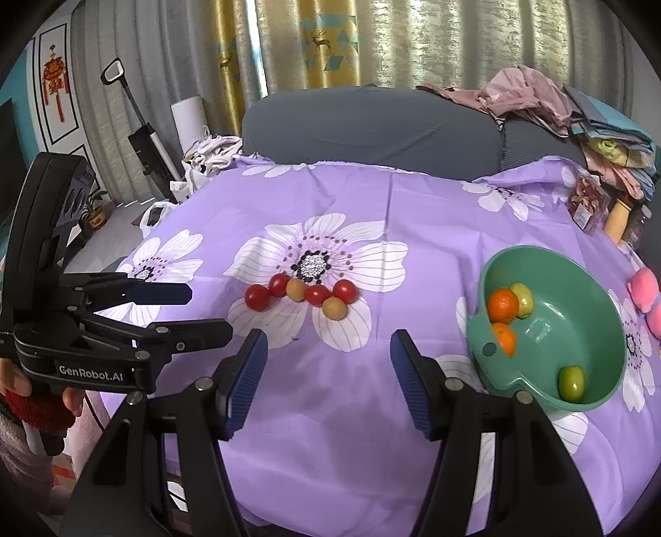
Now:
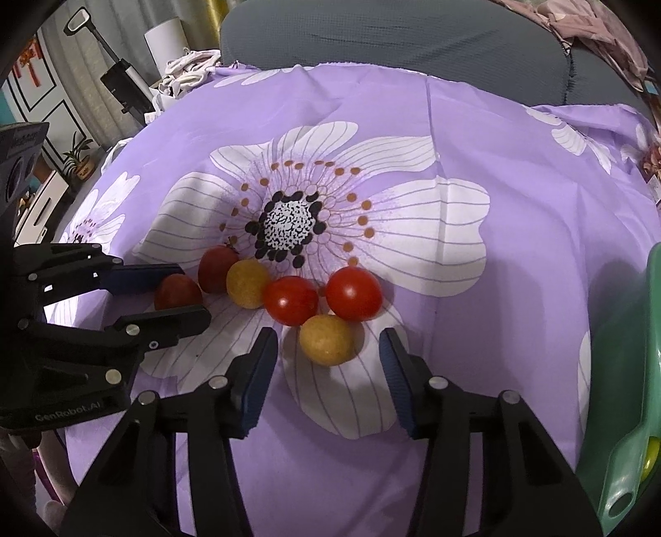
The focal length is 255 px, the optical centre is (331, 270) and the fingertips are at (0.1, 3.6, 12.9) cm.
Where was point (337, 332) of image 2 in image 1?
[338, 306]
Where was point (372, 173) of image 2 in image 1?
[352, 241]
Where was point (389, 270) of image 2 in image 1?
[360, 283]
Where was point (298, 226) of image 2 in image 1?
[318, 266]
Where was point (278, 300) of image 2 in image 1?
[312, 294]
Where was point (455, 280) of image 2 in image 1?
[390, 285]
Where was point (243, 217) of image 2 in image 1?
[289, 262]
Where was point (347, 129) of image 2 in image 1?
[339, 218]
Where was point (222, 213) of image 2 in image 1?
[277, 260]
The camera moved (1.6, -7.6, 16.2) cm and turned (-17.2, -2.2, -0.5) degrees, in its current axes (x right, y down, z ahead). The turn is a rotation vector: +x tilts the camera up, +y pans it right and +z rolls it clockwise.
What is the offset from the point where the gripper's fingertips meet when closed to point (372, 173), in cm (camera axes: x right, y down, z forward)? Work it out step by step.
In image 1: (352, 241)
Lens distortion: too large to triangulate
Estimated depth: about 14.5 cm
Right of the camera: about 2.4 cm
Down from the camera: about -5.9 cm
From the fingertips = (right, down, depth) - fingertips = (2.4, -5.9, 14.5) - (0.1, 3.6, 12.9) = (2.3, -9.5, 1.6) cm
Between the fingers? no
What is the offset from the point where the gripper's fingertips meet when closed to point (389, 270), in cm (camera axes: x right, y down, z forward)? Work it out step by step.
In image 1: (360, 283)
Lens distortion: small
With the camera's turn undone = (360, 283) rotated by (17.2, 2.2, 0.5) degrees = (371, 205)
Shift in y = 205 - 270 = -65 px
Pixels from centre = 205 - 270 = -65 px
Depth = (focal length * move down - pixels from centre * move ahead) / shift = (255 * (-7.6) - (-65) * 16.2) / (-65) = (-1938 - (-1053)) / (-65) = -885 / (-65) = 13.6 cm
Right of the camera = (x - centre x) * depth / focal length = (389 - 331) * 13.6 / 255 = 3.1 cm
Down from the camera = (y - centre y) * depth / focal length = (270 - 270) * 13.6 / 255 = 0.0 cm
From the fingertips = (right, down, depth) - fingertips = (3.1, 0.0, 13.6) - (0.1, 3.6, 12.9) = (3.0, -3.6, 0.7) cm
Between the fingers? no
